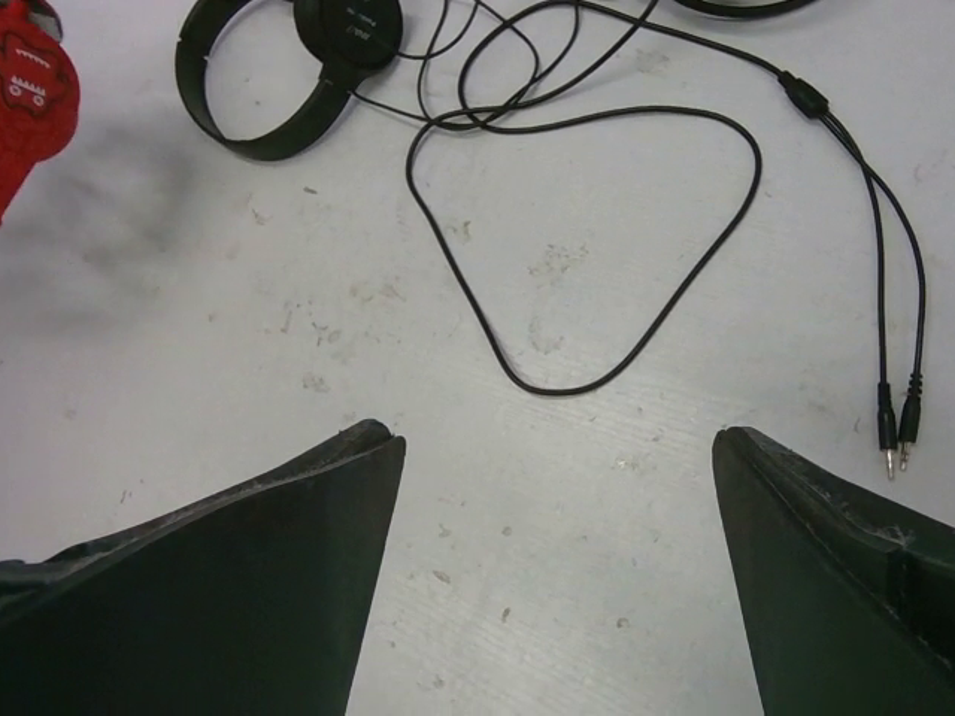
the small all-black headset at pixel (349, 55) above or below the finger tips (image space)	above
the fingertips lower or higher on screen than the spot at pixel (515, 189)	lower
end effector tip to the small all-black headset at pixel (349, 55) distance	15.2in
